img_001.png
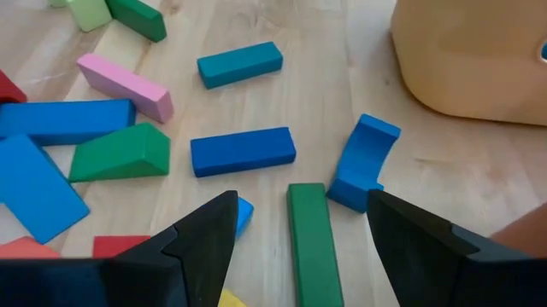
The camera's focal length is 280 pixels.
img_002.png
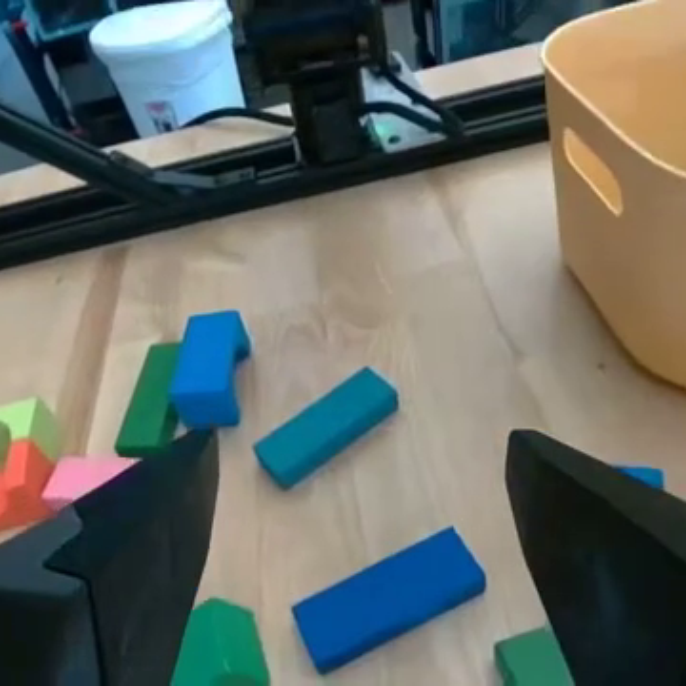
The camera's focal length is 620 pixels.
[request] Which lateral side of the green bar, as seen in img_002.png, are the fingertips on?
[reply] Right
